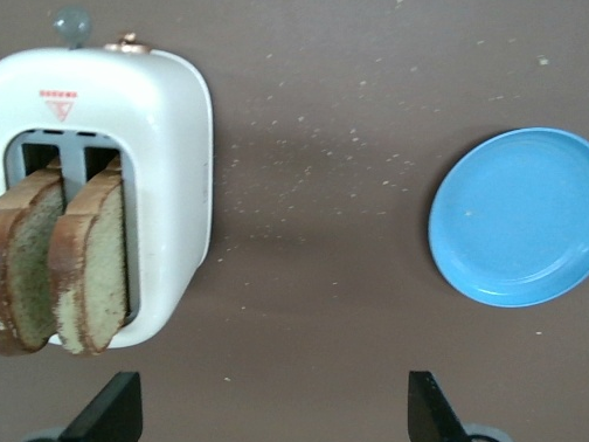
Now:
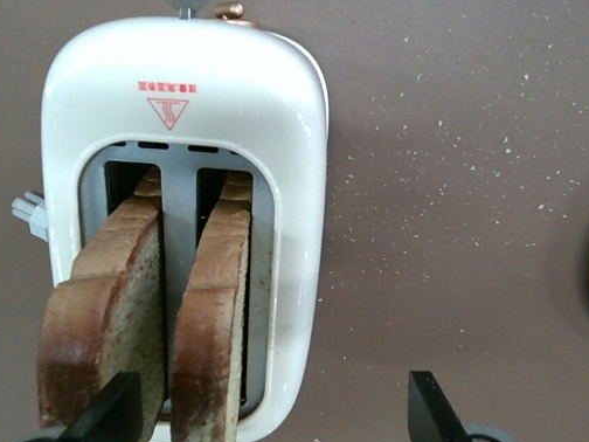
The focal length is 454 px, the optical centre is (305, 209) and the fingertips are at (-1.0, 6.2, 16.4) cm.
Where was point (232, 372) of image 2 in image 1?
[98, 272]
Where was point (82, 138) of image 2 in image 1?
[4, 128]
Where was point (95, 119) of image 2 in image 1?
[12, 115]
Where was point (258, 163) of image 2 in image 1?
[122, 142]
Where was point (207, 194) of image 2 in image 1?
[95, 166]
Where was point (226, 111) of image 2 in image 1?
[97, 109]
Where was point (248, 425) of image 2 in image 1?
[131, 327]
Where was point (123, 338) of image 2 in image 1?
[27, 250]
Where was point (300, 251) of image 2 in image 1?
[156, 202]
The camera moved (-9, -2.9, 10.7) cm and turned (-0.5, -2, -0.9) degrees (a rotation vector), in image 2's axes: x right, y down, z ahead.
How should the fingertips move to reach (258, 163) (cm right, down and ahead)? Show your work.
Match in image 1: (122, 142)
Lens distortion: small
With the camera's turn undone = (122, 142) rotated by (0.5, 2, 0.9) degrees = (141, 136)
Parallax in x = 141 - 258 = -117 px
Pixels from centre = 141 - 305 = -164 px
Depth = (focal length * move right - pixels from centre * move ahead) / parallax = (454 * (-9) - (-164) * 10.7) / (-117) = (-4086 - (-1754.8)) / (-117) = -2331.2 / (-117) = 19.9 cm
Right of the camera = (x - centre x) * depth / focal length = (258 - 305) * 19.9 / 454 = -2.1 cm
Down from the camera = (y - centre y) * depth / focal length = (163 - 209) * 19.9 / 454 = -2.0 cm
From the fingertips = (right, down, depth) - fingertips = (-2.1, -2.0, 19.9) - (-1.0, 6.2, 16.4) = (-1.1, -8.2, 3.5) cm
Between the fingers? no
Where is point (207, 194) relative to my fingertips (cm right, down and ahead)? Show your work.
Match in image 1: (95, 166)
Lens distortion: small
With the camera's turn undone = (95, 166) rotated by (0.5, 2, 0.9) degrees = (114, 160)
Parallax in x = 114 - 207 = -93 px
Pixels from centre = 114 - 305 = -191 px
Depth = (focal length * move right - pixels from centre * move ahead) / parallax = (454 * (-9) - (-191) * 10.7) / (-93) = (-4086 - (-2043.7)) / (-93) = -2042.3 / (-93) = 22.0 cm
Right of the camera = (x - centre x) * depth / focal length = (207 - 305) * 22.0 / 454 = -4.7 cm
Down from the camera = (y - centre y) * depth / focal length = (194 - 209) * 22.0 / 454 = -0.7 cm
From the fingertips = (right, down, depth) - fingertips = (-4.7, -0.7, 22.0) - (-1.0, 6.2, 16.4) = (-3.7, -6.9, 5.6) cm
Between the fingers? no
